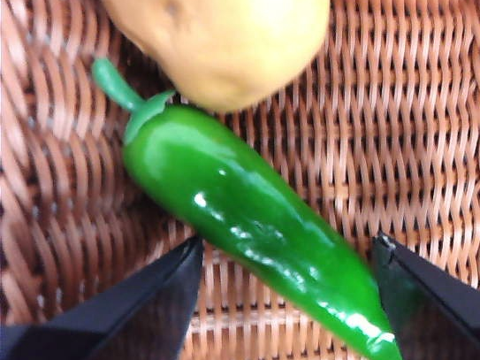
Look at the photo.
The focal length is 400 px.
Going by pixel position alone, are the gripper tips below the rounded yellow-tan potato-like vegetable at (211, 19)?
Yes.
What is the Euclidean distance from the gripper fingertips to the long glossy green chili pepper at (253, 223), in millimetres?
19 mm.
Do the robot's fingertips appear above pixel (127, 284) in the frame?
Yes.
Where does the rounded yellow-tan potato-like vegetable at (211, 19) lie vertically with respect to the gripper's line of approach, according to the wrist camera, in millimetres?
Up by 71 mm.
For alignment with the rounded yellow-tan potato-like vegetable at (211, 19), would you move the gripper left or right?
Left.
